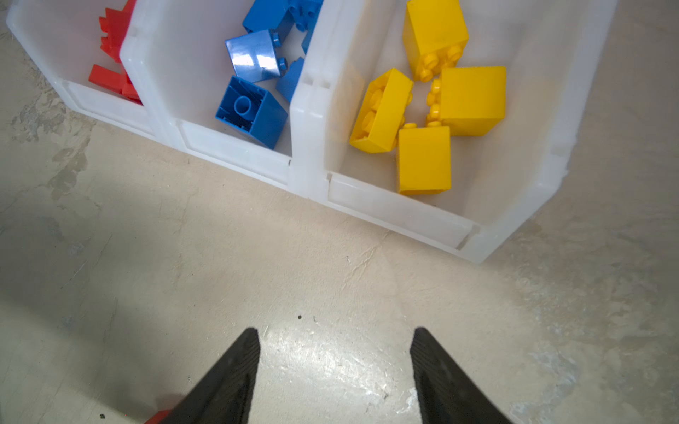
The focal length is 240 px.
Operator: If the yellow lego located at (468, 94) were pushed to the left in the image, would it end up nearer the photo's centre?
Robot: yes
Operator: To make space for a caption beside the blue lego located at (251, 111), away from the yellow brick located at (380, 119), should the image be padded on the right or left edge?
Robot: left
Operator: If a robot that mixes up left and right were told to grab the one on the right in this view, which of the yellow brick located at (380, 119) or the blue lego located at (251, 111) would it grab?
Robot: the blue lego
